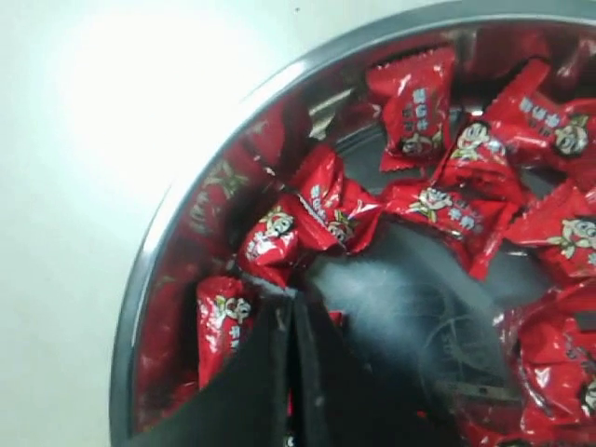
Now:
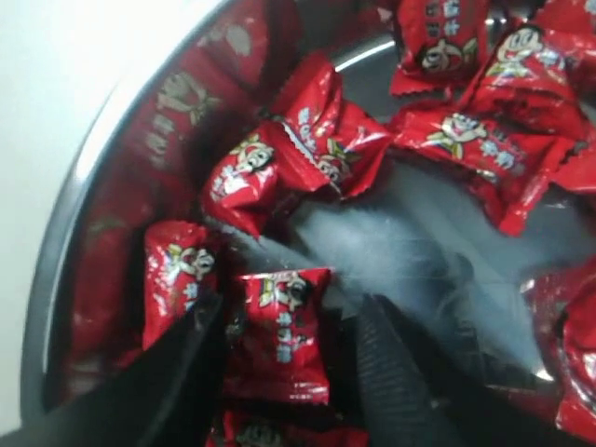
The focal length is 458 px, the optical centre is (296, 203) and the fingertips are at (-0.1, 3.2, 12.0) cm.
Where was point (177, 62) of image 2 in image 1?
[221, 156]
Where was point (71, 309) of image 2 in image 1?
[141, 351]
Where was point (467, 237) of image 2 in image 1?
[446, 281]
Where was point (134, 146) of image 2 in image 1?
[185, 219]
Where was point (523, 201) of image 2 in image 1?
[485, 252]
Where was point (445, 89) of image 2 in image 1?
[420, 170]
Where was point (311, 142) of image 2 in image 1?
[322, 212]
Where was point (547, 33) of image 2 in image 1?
[492, 127]
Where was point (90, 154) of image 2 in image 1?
[157, 228]
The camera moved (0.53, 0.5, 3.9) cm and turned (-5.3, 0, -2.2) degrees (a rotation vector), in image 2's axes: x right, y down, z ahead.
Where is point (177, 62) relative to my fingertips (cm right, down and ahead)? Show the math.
In image 1: (221, 156)
Lens distortion: small
With the camera's turn undone = (221, 156) rotated by (5.3, 0, 2.2) degrees = (223, 110)
Disparity in y = 110 − 62 = 48 px
Pixels from centre = 110 − 203 = -93 px
Depth = (focal length × move down − pixels from centre × move ahead) ÷ disparity = (458 × 0.5 − (-93) × 3.9) ÷ 48 = (229 − (-362.7)) ÷ 48 = 591.7 ÷ 48 = 12.3 cm
Right of the camera = (x − centre x) × depth ÷ focal length = (177 − 296) × 12.3 ÷ 458 = -3.2 cm
Down from the camera = (y − centre y) × depth ÷ focal length = (62 − 203) × 12.3 ÷ 458 = -3.8 cm
Offset = (right, down, depth) − fingertips = (-3.2, -3.8, 12.3) − (-0.1, 3.2, 12.0) = (-3.1, -7.0, 0.3) cm
Between the fingers? no
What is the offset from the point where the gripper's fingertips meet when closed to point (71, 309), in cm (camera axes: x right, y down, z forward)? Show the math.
In image 1: (141, 351)
Lens distortion: small
With the camera's turn undone = (141, 351) rotated by (5.3, 0, 2.2) degrees = (140, 300)
Disparity in x = 140 − 71 = 69 px
Pixels from centre = 140 − 296 = -156 px
Depth = (focal length × move right − pixels from centre × move ahead) ÷ disparity = (458 × 0.53 − (-156) × 3.9) ÷ 69 = (242.74 − (-608.4)) ÷ 69 = 851.14 ÷ 69 = 12.3 cm
Right of the camera = (x − centre x) × depth ÷ focal length = (71 − 296) × 12.3 ÷ 458 = -6.0 cm
Down from the camera = (y − centre y) × depth ÷ focal length = (309 − 203) × 12.3 ÷ 458 = 2.8 cm
Offset = (right, down, depth) − fingertips = (-6.0, 2.8, 12.3) − (-0.1, 3.2, 12.0) = (-5.9, -0.4, 0.3) cm
Between the fingers? no
